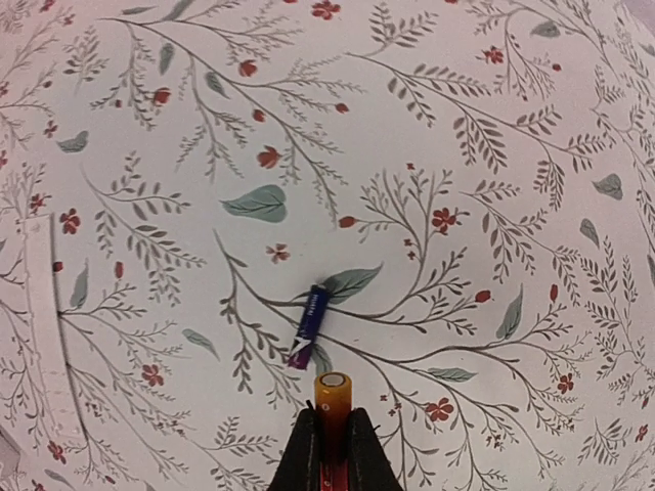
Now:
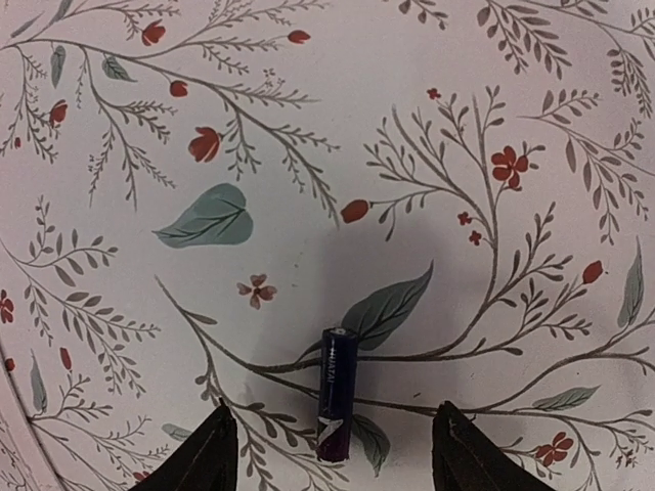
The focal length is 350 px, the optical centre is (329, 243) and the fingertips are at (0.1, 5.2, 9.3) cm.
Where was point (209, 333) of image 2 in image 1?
[240, 272]
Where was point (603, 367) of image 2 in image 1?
[481, 361]
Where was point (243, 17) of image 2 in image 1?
[310, 82]
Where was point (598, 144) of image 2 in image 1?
[508, 220]
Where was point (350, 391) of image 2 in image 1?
[318, 326]
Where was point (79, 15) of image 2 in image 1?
[189, 26]
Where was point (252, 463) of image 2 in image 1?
[239, 367]
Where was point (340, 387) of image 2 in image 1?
[314, 320]
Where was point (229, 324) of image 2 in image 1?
[254, 269]
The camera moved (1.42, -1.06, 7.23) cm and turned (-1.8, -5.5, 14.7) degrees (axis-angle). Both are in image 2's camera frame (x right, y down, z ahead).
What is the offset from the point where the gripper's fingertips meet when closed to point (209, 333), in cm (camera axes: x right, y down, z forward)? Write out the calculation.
Same point in image 1: (240, 272)
Lens distortion: small
Corrected for the turn = (240, 272) rotated by (1.8, 5.5, -14.7) degrees = (283, 278)
Disparity in x = 283 - 209 = 74 px
Pixels from centre = 283 - 329 = -46 px
Depth = (focal length × move right - pixels from centre × move ahead) / disparity = (350 × 1.42 - (-46) × 7.23) / 74 = (497 - (-332.58)) / 74 = 829.58 / 74 = 11.2 cm
Right of the camera ≈ -4.1 cm
Down from the camera ≈ 3.1 cm
Offset = (right, down, depth) - fingertips = (-4.1, 3.1, 11.2) - (0.1, 5.2, 9.3) = (-4.2, -2.1, 1.9) cm
Between the fingers? no
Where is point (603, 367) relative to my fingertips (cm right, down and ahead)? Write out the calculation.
Same point in image 1: (481, 361)
Lens distortion: too large to triangulate
Depth ≈ 9.5 cm
Right of the camera ≈ 10.1 cm
Down from the camera ≈ 4.6 cm
Offset = (right, down, depth) - fingertips = (10.1, 4.6, 9.5) - (0.1, 5.2, 9.3) = (10.0, -0.6, 0.2) cm
Between the fingers? no
